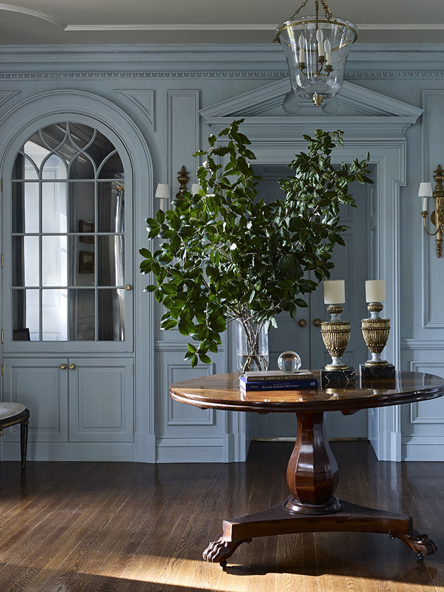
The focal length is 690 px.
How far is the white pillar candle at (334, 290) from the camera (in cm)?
315.2
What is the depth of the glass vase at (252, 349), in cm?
314.6
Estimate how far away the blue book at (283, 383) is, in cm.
300.0
